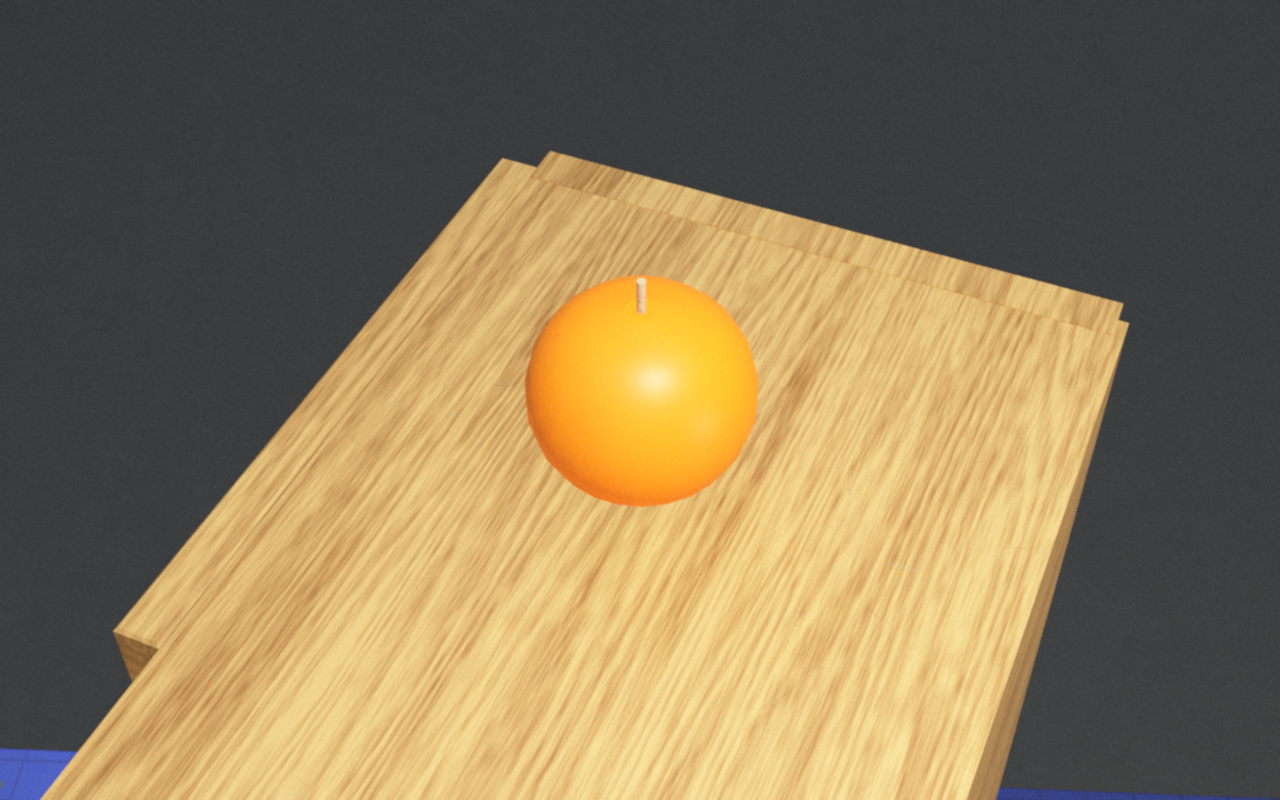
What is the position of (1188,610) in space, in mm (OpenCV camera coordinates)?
(637, 245, 1924)

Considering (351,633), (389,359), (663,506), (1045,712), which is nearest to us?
(351,633)

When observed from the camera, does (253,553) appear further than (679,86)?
No

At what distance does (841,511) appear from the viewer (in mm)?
458

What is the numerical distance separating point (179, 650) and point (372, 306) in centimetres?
190.3

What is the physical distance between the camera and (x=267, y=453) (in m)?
0.474

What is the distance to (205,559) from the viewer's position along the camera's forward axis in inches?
17.59

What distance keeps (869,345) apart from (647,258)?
0.260 ft

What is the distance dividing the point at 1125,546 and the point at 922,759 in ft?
5.493

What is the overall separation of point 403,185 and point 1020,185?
3.046 ft

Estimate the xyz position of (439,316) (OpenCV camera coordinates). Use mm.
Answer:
(-62, -26, 516)

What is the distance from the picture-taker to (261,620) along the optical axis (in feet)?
1.418

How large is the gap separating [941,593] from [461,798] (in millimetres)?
137

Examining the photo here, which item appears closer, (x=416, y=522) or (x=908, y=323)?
(x=416, y=522)

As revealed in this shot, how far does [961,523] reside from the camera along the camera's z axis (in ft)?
1.493

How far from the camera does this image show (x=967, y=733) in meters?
0.407

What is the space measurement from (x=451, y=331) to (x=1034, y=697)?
4.793 feet

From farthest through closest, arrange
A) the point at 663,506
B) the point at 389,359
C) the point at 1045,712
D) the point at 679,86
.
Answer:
1. the point at 679,86
2. the point at 1045,712
3. the point at 389,359
4. the point at 663,506

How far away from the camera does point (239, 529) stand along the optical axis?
0.454 meters

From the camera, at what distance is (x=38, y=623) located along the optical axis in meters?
1.915

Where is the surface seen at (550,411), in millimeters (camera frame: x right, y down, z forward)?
(-23, 3, 430)

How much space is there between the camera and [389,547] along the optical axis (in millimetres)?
450
